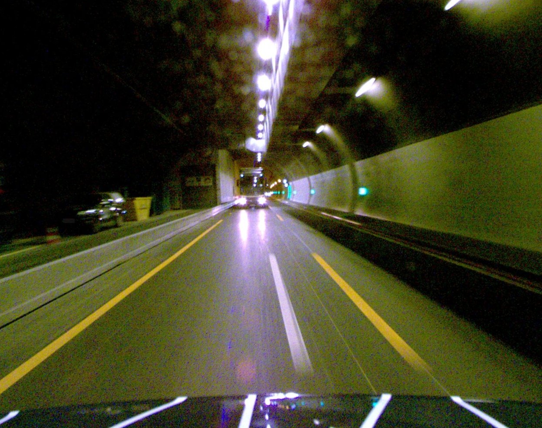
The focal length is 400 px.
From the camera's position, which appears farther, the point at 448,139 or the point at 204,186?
the point at 204,186

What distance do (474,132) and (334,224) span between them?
28.9 feet

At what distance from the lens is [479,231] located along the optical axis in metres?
10.7

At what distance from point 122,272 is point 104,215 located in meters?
9.93

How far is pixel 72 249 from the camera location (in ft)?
42.1

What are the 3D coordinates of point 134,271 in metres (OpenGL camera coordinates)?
(-3.10, -1.27, -8.83)

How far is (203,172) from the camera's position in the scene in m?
44.7

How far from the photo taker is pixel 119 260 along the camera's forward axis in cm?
882

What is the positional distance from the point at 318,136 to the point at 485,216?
17.5 m

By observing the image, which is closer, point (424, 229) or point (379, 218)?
point (424, 229)

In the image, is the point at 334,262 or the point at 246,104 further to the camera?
the point at 246,104

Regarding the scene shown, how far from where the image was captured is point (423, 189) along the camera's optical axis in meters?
14.4

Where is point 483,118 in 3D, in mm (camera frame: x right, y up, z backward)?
(5200, 2354, -9964)

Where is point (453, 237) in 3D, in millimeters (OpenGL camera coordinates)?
(5193, -676, -11737)

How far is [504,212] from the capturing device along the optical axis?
385 inches

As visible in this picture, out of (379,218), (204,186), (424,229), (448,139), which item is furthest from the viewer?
(204,186)

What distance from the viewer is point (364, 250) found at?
425 inches

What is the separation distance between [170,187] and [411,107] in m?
26.9

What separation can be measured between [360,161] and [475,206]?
11284mm

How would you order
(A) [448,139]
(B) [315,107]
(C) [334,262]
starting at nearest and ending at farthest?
(C) [334,262] → (A) [448,139] → (B) [315,107]

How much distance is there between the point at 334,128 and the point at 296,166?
87.8 feet

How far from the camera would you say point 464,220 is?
11494mm

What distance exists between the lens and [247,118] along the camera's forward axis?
3297 centimetres
